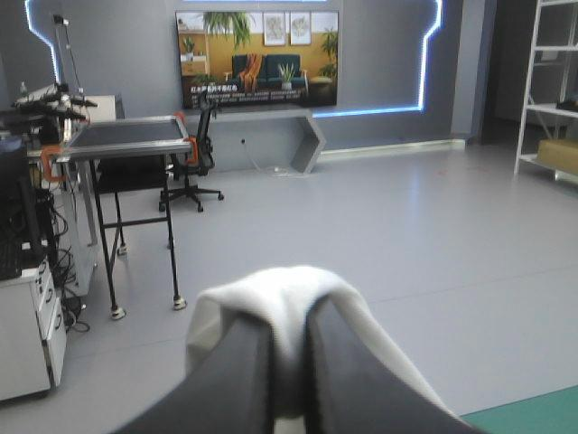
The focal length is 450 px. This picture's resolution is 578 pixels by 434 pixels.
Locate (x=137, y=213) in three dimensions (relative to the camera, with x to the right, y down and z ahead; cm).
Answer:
(-127.5, 16.5, 387.2)

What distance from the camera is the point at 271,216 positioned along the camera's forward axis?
3.87 metres

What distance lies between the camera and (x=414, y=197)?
13.849 ft

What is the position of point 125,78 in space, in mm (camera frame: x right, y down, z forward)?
(-1700, -1246, 4799)

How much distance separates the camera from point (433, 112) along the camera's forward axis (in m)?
5.99

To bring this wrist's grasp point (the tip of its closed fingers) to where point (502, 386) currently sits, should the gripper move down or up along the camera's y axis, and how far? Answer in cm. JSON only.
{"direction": "down", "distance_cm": 77.4}

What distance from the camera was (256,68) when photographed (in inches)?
198.76

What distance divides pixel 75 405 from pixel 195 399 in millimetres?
2252

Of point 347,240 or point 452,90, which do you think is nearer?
point 347,240

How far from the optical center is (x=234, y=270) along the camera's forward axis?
2.97m

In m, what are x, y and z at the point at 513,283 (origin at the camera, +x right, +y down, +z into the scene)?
(1.354, 0.527, 2.677)

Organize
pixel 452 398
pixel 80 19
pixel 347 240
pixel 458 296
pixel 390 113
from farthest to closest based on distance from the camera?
pixel 390 113 > pixel 80 19 > pixel 347 240 > pixel 458 296 > pixel 452 398

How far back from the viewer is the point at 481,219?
3.65m

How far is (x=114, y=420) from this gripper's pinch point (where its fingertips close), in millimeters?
2071

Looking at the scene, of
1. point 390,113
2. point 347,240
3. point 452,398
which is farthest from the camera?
point 390,113

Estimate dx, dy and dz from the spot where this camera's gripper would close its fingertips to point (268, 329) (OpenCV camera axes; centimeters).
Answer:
(-0.5, -0.4, -2.9)

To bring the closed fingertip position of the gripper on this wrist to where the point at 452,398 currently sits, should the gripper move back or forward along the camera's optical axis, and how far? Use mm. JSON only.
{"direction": "forward", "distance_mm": 1719}

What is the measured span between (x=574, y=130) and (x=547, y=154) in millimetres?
461

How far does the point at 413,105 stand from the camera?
5.86 metres

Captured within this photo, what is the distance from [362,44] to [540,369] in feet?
14.09

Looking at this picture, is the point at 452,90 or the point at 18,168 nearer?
the point at 18,168

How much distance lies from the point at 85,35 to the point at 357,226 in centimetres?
334.7

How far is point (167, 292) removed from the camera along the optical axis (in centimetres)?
277.0

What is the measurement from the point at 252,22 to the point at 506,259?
3513 mm

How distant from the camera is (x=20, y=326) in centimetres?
190.6

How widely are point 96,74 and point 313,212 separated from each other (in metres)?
2.75

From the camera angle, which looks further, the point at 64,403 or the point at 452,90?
the point at 452,90
